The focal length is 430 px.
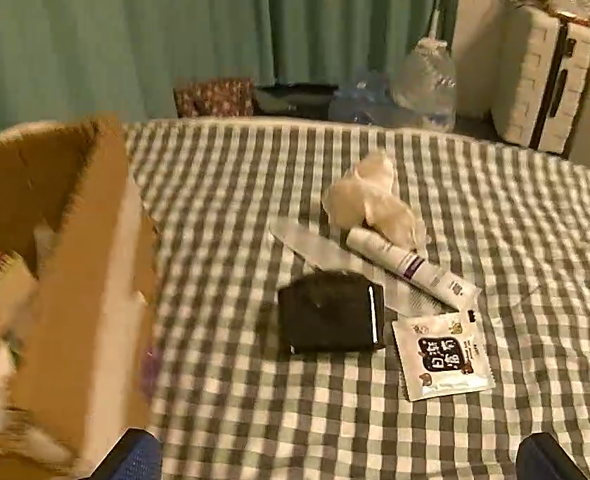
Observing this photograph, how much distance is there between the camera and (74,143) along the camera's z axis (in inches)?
9.72

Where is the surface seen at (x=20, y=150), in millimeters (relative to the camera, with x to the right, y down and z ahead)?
(-186, -67, 248)

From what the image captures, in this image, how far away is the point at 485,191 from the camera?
40.0 centimetres

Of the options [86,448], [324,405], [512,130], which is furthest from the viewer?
[512,130]

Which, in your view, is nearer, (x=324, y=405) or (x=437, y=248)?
(x=324, y=405)

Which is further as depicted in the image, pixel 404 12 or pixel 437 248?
pixel 404 12

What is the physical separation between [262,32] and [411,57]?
79.5cm

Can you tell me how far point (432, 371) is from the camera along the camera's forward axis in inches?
10.67

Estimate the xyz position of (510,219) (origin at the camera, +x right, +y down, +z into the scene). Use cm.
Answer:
(20.3, -2.5, 37.7)

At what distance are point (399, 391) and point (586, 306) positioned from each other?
18.1 cm

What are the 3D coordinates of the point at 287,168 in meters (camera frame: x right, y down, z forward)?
(-0.008, -0.073, 0.440)

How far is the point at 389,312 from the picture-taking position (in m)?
0.312

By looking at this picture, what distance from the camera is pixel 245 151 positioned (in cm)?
46.3

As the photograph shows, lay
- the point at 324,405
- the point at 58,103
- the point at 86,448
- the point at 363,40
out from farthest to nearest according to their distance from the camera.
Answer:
the point at 363,40
the point at 58,103
the point at 324,405
the point at 86,448

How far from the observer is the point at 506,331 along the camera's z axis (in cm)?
29.1

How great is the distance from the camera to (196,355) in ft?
0.971

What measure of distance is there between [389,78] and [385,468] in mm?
1651

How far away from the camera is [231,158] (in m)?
0.460

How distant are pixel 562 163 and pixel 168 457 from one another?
1.573 feet

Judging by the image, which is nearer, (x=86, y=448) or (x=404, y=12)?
(x=86, y=448)

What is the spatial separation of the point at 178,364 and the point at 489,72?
1930mm

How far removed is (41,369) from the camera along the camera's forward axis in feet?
0.464

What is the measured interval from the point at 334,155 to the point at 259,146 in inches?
3.28
